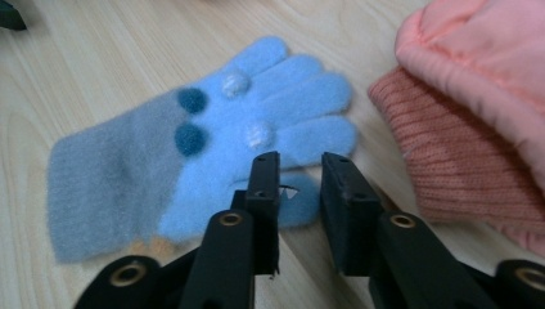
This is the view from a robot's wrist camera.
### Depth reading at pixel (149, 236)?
11.6cm

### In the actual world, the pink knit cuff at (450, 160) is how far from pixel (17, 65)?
23.6cm

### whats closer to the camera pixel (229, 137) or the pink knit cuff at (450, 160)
the pink knit cuff at (450, 160)

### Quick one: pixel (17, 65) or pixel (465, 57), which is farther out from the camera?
pixel (17, 65)

